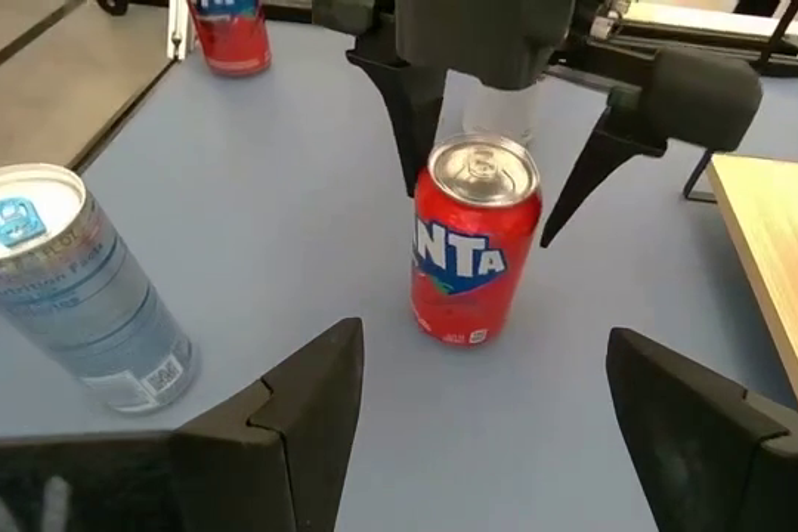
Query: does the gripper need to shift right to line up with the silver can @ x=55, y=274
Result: Nope.
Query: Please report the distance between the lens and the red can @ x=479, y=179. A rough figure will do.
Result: Roughly 22 centimeters.
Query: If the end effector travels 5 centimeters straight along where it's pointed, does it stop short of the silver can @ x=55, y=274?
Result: Yep.
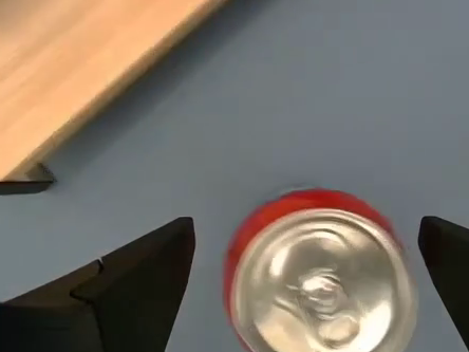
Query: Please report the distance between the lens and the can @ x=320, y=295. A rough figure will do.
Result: Roughly 14 centimeters.
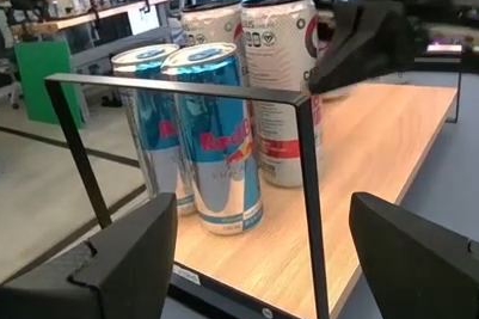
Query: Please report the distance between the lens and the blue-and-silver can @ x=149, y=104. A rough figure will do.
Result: Roughly 29 centimeters.
